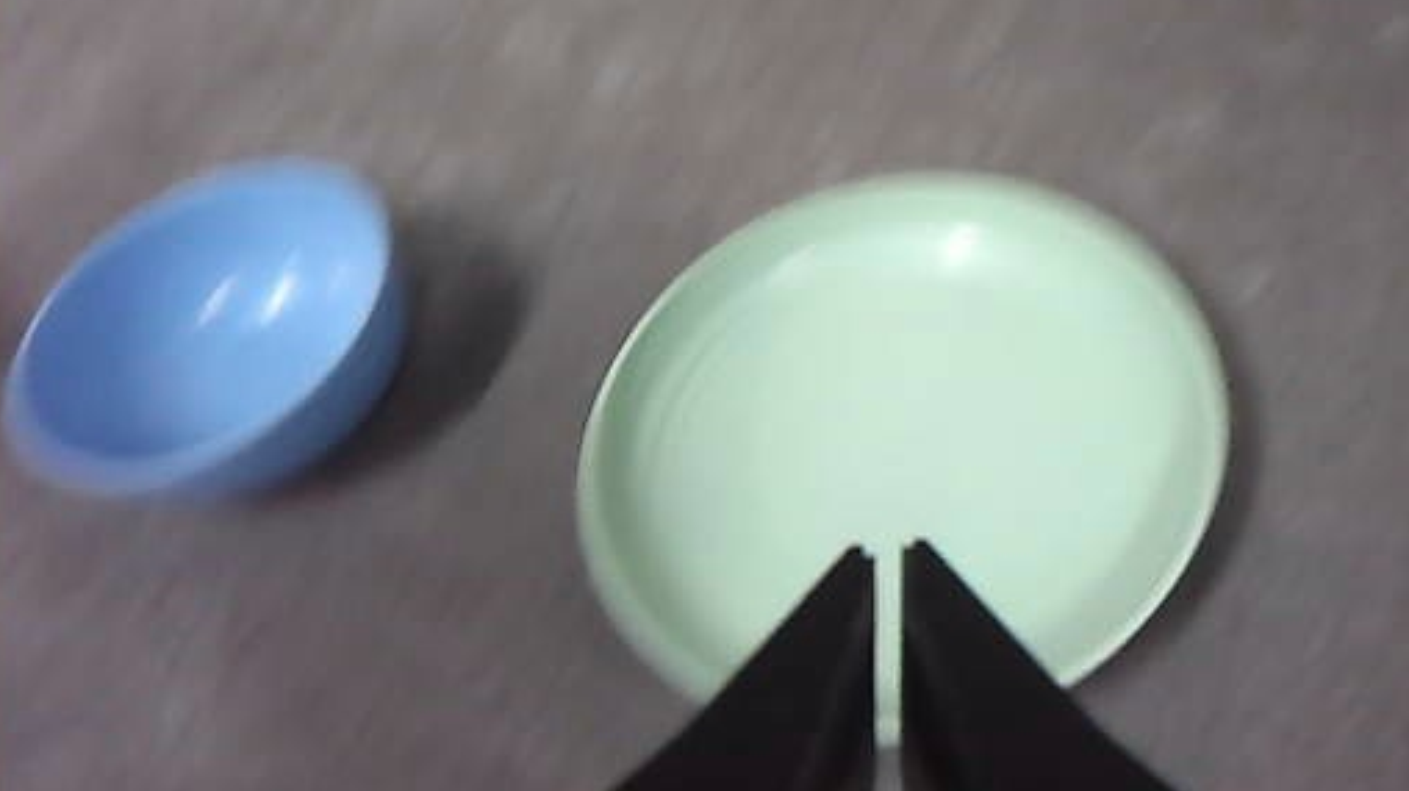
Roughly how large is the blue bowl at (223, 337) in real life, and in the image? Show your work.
True span ≈ 13.6 cm
Opposite edges: (16, 365), (402, 301)
Apparent span = sqrt((402 - 16)^2 + (365 - 301)^2) = 391 px
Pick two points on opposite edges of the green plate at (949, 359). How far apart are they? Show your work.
True span ≈ 20.1 cm
Opposite edges: (587, 554), (1214, 348)
Apparent span = sqrt((1214 - 587)^2 + (554 - 348)^2) = 660 px
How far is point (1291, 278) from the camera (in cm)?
42.3
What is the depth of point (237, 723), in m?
0.395
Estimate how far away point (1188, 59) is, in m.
0.495
